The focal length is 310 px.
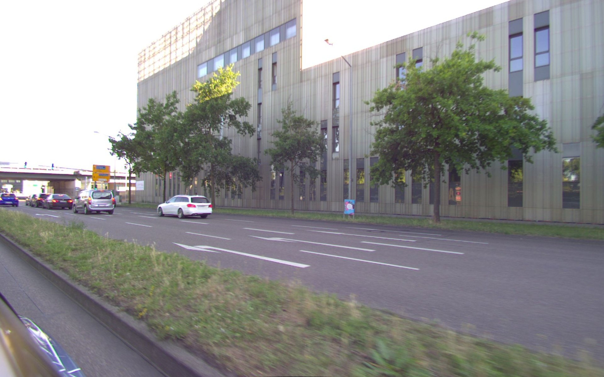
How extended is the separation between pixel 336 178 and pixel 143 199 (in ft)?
132

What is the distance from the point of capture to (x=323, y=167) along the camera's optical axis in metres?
29.4

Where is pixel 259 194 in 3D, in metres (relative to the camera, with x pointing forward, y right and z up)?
(34.99, -4.22, -0.82)

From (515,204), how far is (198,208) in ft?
63.7

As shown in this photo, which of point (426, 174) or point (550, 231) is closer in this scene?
point (550, 231)

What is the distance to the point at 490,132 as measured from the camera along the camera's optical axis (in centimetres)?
1295

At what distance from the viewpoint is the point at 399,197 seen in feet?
79.8

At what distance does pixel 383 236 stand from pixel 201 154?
1798 centimetres

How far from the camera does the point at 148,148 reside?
118ft

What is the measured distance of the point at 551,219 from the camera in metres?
18.2

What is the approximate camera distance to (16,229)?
10.7m

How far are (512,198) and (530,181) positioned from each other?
135 cm

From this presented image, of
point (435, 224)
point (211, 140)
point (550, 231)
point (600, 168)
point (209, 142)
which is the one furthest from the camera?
point (211, 140)

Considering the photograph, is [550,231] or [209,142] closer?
[550,231]

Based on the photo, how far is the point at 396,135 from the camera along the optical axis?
15.6 metres

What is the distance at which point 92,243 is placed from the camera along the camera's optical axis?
752 centimetres

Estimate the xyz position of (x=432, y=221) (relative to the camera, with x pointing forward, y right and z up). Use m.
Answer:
(18.48, 7.93, -1.92)

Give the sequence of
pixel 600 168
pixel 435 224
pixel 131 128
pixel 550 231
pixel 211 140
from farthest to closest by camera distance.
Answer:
pixel 131 128 > pixel 211 140 > pixel 600 168 > pixel 435 224 > pixel 550 231

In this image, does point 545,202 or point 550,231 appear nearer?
point 550,231

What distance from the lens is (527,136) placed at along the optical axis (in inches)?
502

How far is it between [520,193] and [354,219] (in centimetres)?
1049

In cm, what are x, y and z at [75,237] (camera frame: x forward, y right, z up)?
(874, -618, -135)

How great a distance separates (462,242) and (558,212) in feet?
38.7
